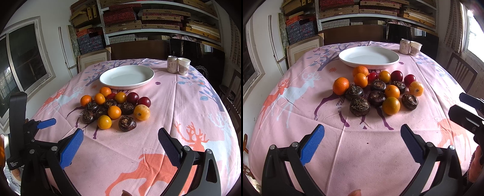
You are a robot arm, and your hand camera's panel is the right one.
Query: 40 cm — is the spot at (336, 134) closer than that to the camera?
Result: yes
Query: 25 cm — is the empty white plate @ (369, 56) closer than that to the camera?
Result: no
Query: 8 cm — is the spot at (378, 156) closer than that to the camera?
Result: no
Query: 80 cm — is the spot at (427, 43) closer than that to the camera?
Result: no
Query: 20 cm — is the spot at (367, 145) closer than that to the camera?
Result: yes
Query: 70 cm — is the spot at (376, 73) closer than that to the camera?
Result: yes
